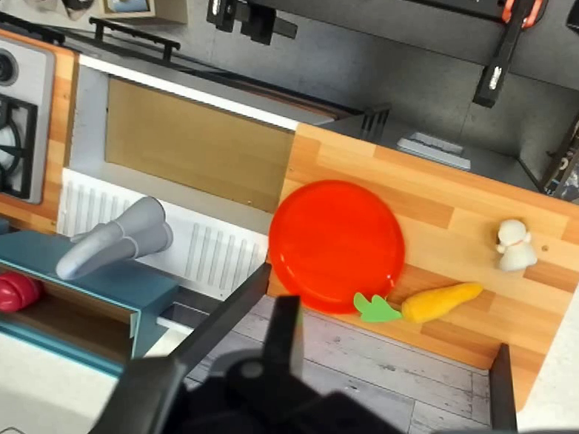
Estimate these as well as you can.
The estimated distance from the wooden counter at (464, 207) to the faucet at (115, 240) is 429 millimeters.
The estimated distance from the sink ledge at (215, 263) to the red plate at (337, 244) is 184 millimeters.
Judging by eye, the red plate at (337, 244) is 721 millimeters from the camera.
The red plate at (337, 244) is roughly 179 millimeters across.
